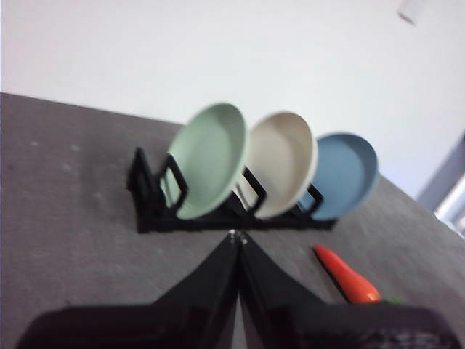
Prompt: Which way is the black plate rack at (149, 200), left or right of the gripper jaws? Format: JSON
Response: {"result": "left"}

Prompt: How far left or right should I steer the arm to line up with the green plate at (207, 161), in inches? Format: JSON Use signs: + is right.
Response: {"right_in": -2.0}

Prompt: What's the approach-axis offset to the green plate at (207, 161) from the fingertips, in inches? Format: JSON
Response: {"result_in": 16.0}

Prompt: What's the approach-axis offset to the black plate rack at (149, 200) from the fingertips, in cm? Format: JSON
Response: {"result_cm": 30.0}

